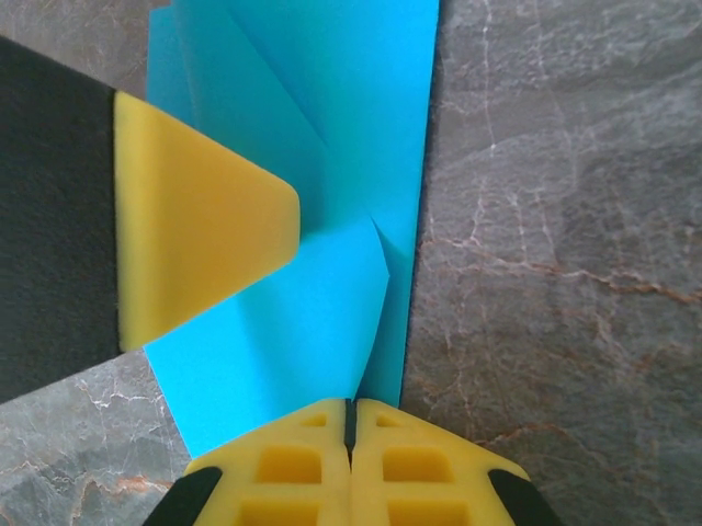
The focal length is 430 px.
the paper @ (310, 87) gripper-relative location (millimetres; positive means right and down and forward):
(-10, -65, 33)
